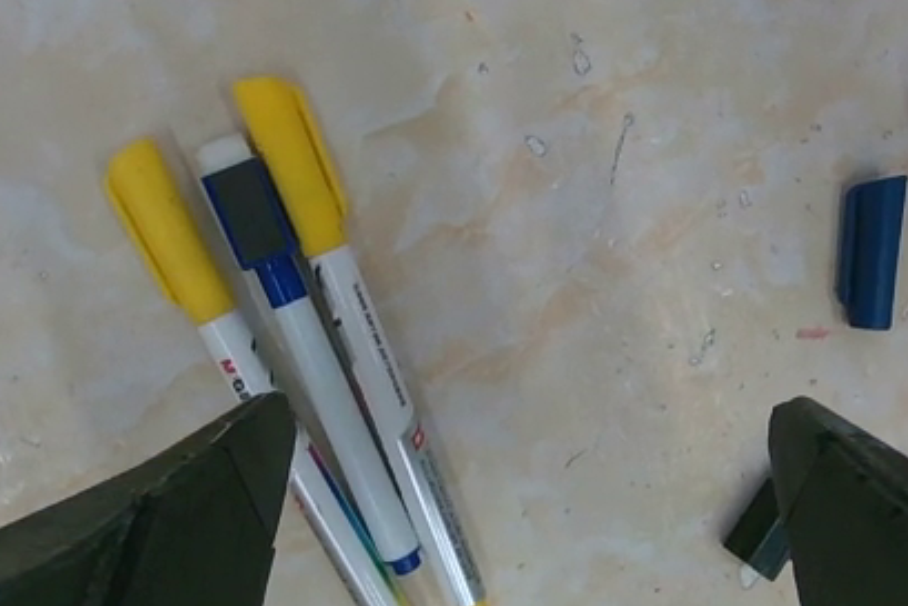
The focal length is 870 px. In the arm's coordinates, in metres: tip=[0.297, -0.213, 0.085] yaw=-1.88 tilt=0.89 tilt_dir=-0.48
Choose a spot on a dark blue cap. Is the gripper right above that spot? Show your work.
Dark blue cap: pixel (869, 243)
Going straight down, the gripper lands at: (481, 386)
Gap right in the picture ≈ 0.103 m
Gap up in the picture ≈ 0.036 m
Picture right, in the arm's axes = (cos(yaw), sin(yaw)) = (cos(-1.88), sin(-1.88)) = (-0.304, -0.953)
Picture up, in the arm's axes = (-sin(yaw), cos(yaw)) = (0.953, -0.304)
Move = gap right × picture right + gap up × picture up = 0.103 × (-0.304, -0.953) + 0.036 × (0.953, -0.304) = (0.003, -0.109) m
Goal = tip + move = (0.297, -0.213) + (0.003, -0.109) = (0.300, -0.322) m
Distance to move = √(0.003² + (-0.109)²) = 0.109 m
Lined up (within 0.02 m)? 0.109 ≥ 0.02, so no
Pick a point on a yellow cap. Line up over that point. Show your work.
Yellow cap: pixel (274, 107)
Going straight down, the gripper lands at: (481, 386)
Gap right in the picture ≈ -0.048 m
Gap up in the picture ≈ 0.064 m
Picture right, in the arm's axes = (cos(yaw), sin(yaw)) = (cos(-1.88), sin(-1.88)) = (-0.304, -0.953)
Picture up, in the arm's axes = (-sin(yaw), cos(yaw)) = (0.953, -0.304)
Move = gap right × picture right + gap up × picture up = -0.048 × (-0.304, -0.953) + 0.064 × (0.953, -0.304) = (0.076, 0.026) m
Goal = tip + move = (0.297, -0.213) + (0.076, 0.026) = (0.373, -0.187) m
Distance to move = √(0.076² + 0.026²) = 0.080 m
Lined up to begin with (within 0.02 m)? 0.080 ≥ 0.02, so no
